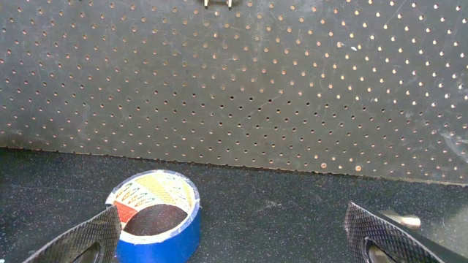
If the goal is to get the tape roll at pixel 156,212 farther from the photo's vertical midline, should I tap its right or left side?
right
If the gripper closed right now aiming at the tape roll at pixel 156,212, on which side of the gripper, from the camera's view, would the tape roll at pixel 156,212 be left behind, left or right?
left
